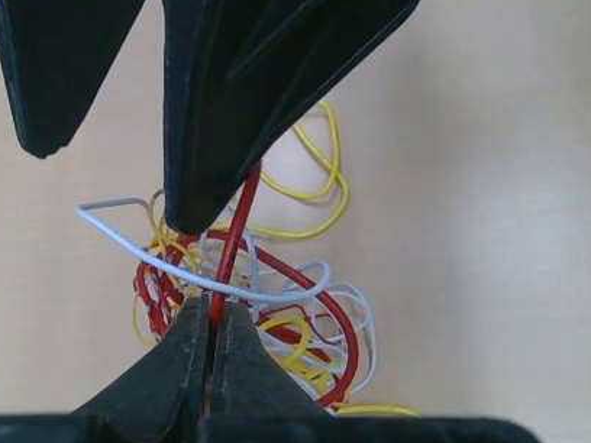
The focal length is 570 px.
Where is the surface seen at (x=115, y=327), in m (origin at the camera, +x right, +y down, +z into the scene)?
(-0.100, 0.059, 0.304)

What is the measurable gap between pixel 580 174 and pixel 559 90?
1.89 inches

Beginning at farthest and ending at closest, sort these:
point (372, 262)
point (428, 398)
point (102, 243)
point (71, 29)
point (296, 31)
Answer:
1. point (102, 243)
2. point (372, 262)
3. point (428, 398)
4. point (71, 29)
5. point (296, 31)

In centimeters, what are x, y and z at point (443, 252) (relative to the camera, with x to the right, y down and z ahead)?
(7.4, 1.6, 29.5)

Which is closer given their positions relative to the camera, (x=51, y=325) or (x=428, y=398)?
(x=428, y=398)

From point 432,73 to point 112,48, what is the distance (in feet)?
0.683

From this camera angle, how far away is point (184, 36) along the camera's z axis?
0.108m

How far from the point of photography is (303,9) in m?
0.120

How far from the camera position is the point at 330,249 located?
0.994ft

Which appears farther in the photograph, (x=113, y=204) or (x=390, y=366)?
(x=113, y=204)

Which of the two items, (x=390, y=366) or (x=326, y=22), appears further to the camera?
(x=390, y=366)

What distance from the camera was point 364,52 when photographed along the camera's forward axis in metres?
0.135

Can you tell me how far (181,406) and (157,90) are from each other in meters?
0.300

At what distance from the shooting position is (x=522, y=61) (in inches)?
12.66

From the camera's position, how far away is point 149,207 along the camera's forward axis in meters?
0.318

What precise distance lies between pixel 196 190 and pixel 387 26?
58 millimetres

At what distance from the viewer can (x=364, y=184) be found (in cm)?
31.2

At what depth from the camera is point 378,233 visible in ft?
0.991

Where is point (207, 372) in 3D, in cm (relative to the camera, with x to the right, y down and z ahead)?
(-1.5, 2.6, 9.7)

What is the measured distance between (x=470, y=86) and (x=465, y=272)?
4.12 inches

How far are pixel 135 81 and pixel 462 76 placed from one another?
19.5 cm

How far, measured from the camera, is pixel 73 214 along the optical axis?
1.083ft

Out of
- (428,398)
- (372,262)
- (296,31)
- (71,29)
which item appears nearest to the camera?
(296,31)
